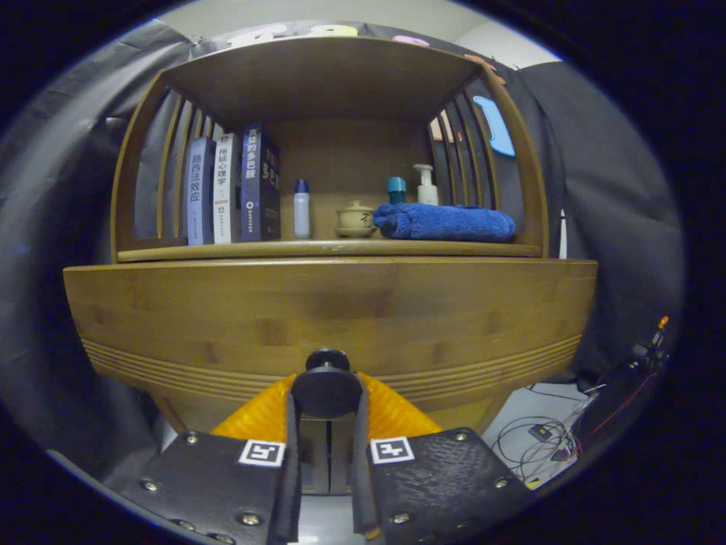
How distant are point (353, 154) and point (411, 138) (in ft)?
0.56

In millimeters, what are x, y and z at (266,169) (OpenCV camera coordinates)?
(-173, -226, 403)

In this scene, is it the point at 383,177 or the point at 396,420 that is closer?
the point at 396,420

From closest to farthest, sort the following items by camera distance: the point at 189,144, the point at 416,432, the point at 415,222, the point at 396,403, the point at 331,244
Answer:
the point at 416,432 → the point at 396,403 → the point at 331,244 → the point at 415,222 → the point at 189,144

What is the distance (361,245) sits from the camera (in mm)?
230

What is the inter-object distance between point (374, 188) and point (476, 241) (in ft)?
1.12

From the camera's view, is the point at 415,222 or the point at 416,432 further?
the point at 415,222

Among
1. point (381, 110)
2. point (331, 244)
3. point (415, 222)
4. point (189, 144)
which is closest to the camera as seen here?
point (331, 244)

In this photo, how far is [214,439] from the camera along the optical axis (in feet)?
0.19

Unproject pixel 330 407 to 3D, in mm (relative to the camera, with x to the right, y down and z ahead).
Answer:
(-15, 80, 110)

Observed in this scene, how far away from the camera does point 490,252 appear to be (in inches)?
9.93

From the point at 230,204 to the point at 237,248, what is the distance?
21.6cm

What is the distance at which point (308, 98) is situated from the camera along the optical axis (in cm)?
40.1

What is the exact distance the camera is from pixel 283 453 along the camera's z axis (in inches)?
2.32

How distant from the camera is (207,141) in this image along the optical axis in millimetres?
332

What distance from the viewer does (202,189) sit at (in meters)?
0.34

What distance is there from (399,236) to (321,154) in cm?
37.4

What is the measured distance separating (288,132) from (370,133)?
0.672ft

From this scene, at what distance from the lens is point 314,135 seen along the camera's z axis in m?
0.51

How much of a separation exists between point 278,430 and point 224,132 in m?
0.68

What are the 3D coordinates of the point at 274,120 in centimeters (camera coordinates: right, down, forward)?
(-20.2, -44.6, 48.5)

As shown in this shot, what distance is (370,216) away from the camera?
1.516ft

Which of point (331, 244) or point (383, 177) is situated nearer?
point (331, 244)
